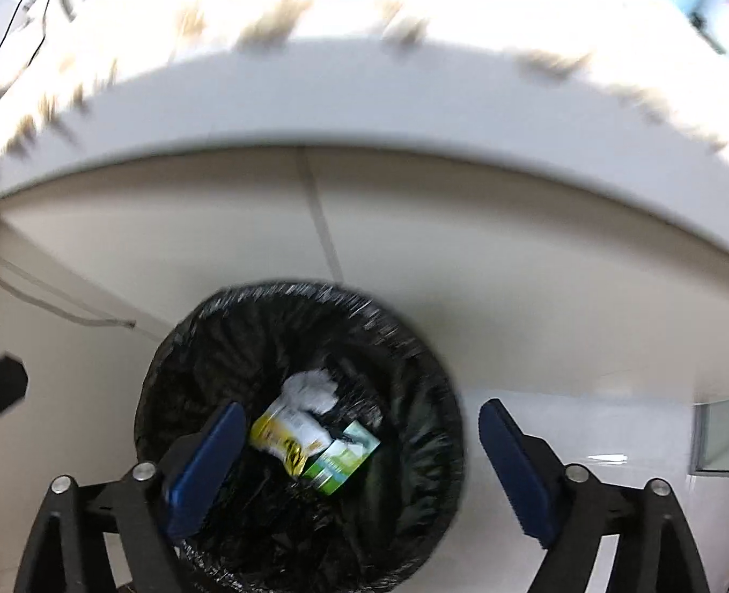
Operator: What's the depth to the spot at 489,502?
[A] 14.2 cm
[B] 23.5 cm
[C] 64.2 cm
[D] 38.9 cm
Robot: C
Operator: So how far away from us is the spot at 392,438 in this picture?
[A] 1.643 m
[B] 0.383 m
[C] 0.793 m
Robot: B
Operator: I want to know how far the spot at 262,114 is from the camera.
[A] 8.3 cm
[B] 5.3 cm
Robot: A
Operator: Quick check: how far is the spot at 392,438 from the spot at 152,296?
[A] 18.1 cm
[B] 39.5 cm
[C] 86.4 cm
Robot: B
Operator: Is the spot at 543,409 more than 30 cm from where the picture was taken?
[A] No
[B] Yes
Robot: B
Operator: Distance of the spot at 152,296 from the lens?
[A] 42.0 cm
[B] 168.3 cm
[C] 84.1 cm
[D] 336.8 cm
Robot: A
